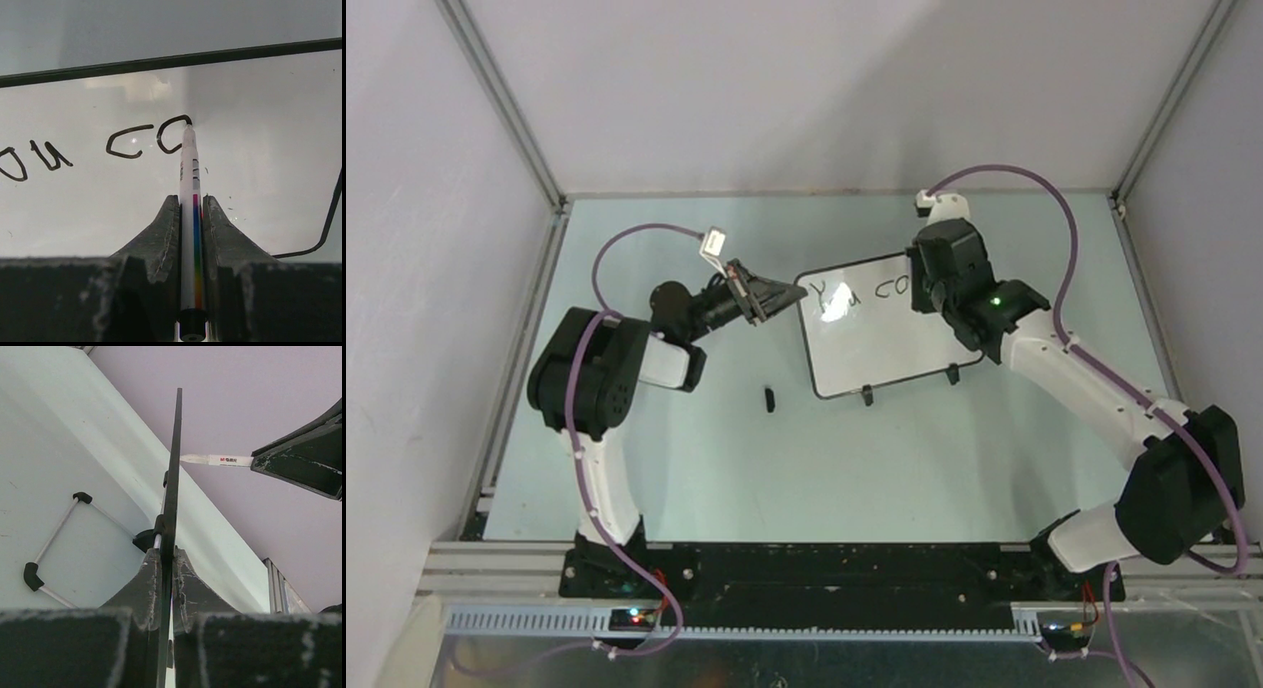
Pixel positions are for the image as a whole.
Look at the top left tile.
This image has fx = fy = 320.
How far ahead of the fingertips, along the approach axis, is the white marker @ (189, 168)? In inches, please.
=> 0.7 in.
